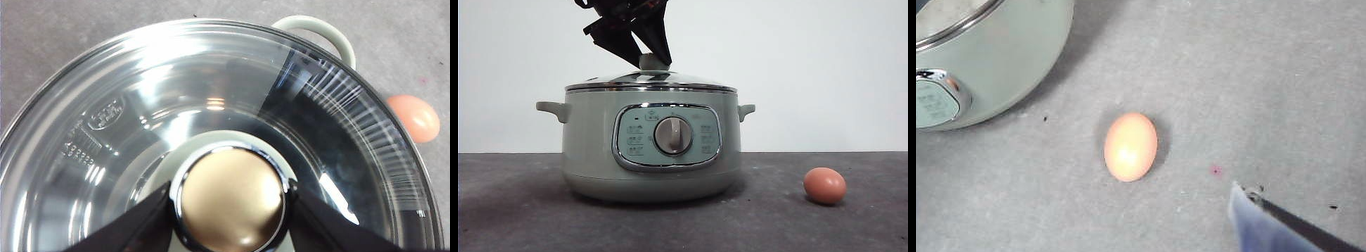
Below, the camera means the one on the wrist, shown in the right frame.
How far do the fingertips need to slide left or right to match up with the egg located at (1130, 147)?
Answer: 3.8 centimeters right.
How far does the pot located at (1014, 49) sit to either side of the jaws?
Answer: 5.3 centimeters left.
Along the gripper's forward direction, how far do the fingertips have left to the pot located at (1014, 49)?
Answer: 24.1 centimeters.
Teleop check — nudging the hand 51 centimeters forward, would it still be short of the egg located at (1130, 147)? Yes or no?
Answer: No.
